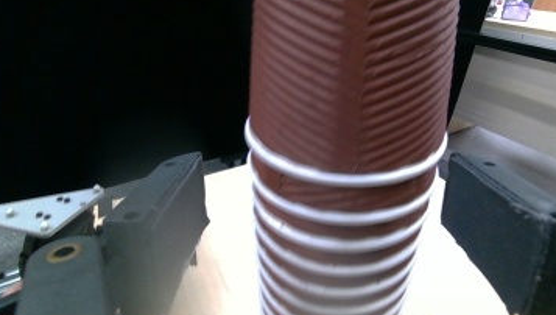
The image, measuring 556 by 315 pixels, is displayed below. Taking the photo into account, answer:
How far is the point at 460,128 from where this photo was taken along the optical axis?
182.8 centimetres

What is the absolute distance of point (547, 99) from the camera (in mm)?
1358

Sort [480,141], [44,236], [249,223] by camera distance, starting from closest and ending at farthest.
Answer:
[44,236], [249,223], [480,141]

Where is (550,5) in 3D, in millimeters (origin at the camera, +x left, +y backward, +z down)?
(-2903, -3411, -1618)

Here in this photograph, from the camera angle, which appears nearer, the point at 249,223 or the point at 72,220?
the point at 72,220

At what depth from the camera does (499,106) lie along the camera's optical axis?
1.545 meters

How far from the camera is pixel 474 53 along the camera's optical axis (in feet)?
5.178

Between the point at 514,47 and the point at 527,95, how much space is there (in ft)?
1.523

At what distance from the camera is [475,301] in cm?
37.8

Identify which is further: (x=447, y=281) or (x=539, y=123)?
(x=539, y=123)

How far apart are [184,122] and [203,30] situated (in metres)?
0.215

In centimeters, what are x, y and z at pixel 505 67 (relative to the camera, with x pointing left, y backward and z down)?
(-103.4, -147.3, -40.7)

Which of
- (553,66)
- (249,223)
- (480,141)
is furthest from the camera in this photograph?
(480,141)

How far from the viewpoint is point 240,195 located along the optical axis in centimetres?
55.9

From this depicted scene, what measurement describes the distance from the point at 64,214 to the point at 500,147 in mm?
1862

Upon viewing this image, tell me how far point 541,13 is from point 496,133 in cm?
69.0

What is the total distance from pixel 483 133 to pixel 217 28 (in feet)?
5.041

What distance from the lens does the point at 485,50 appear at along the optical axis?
1.532 metres

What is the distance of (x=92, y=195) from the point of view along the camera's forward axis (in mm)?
309

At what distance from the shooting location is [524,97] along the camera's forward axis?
1437 mm

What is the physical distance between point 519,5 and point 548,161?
2.341 feet

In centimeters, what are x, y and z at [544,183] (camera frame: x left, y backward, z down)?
(-122.3, -148.9, 11.8)
